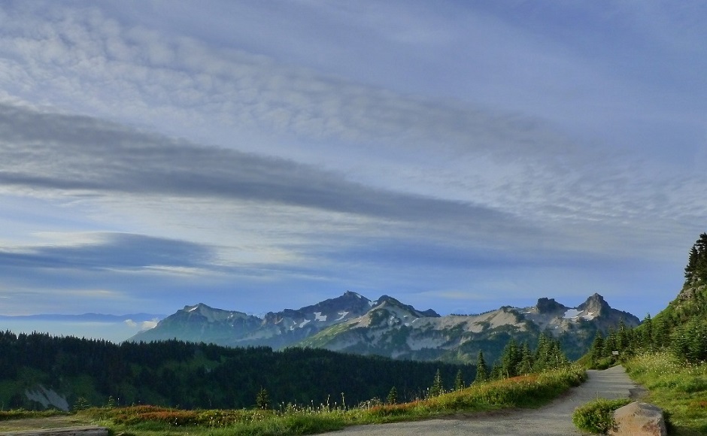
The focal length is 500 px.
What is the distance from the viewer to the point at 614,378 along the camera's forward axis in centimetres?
4106

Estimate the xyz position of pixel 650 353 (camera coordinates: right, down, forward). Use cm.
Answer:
(3811, 1744, 6425)

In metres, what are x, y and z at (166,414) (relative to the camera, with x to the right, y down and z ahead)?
(-10.37, 10.92, 27.77)

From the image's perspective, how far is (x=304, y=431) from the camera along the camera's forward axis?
18.3 meters

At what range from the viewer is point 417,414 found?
2070cm

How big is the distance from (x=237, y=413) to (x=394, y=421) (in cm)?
1198

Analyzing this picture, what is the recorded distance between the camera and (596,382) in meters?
37.3

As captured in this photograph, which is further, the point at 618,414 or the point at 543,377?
the point at 543,377

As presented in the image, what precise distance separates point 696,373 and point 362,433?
83.8 feet

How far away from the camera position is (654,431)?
15.4m

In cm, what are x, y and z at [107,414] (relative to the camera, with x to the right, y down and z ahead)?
(-1444, 1157, 2942)

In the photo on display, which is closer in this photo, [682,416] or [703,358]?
[682,416]

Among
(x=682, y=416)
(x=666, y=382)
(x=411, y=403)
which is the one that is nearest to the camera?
(x=682, y=416)

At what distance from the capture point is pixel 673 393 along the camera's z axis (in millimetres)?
25781

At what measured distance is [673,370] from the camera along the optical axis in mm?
36781

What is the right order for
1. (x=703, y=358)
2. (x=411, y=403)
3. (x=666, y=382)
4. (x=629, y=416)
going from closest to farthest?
(x=629, y=416) < (x=411, y=403) < (x=666, y=382) < (x=703, y=358)

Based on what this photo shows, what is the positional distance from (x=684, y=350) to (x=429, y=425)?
3613cm

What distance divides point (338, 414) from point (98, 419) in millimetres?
15132

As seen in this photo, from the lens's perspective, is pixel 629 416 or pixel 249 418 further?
pixel 249 418

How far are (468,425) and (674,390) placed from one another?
15223 millimetres

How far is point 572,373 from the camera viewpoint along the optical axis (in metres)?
36.2

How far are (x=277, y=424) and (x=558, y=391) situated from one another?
1784 cm

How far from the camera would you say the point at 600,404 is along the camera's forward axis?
18156mm
